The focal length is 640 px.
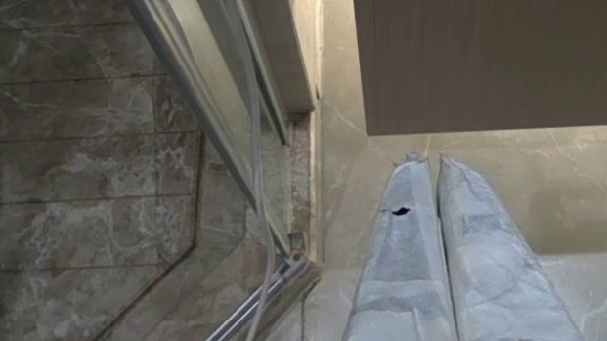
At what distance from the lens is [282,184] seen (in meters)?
0.788

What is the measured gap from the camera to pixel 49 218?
83.4 centimetres

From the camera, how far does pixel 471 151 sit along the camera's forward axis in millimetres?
794

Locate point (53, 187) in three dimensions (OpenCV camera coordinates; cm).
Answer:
(-31.5, 2.4, 85.4)

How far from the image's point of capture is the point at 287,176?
793 millimetres

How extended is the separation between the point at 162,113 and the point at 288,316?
32.6 cm

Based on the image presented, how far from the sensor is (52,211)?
2.750ft

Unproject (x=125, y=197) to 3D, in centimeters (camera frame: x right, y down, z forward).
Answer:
(-22.2, 3.7, 83.5)

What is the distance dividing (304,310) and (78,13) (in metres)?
0.549

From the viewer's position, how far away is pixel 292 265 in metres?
0.731

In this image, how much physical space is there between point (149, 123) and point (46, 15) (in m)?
0.248

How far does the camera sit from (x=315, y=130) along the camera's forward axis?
83.0cm

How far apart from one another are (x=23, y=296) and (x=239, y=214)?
26.9 cm

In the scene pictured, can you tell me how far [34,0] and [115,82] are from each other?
19.9cm

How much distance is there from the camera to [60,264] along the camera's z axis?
0.805 metres

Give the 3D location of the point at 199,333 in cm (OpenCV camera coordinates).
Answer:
(-11.8, 18.8, 74.0)

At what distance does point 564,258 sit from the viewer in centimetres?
72.4

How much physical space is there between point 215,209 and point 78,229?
16.7cm
